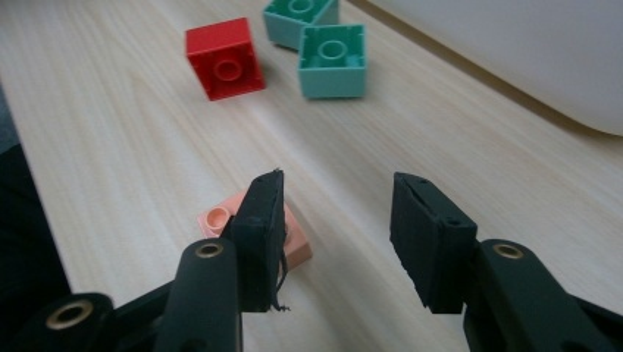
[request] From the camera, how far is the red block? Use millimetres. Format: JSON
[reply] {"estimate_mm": 149}
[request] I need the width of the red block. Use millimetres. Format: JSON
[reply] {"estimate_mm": 29}
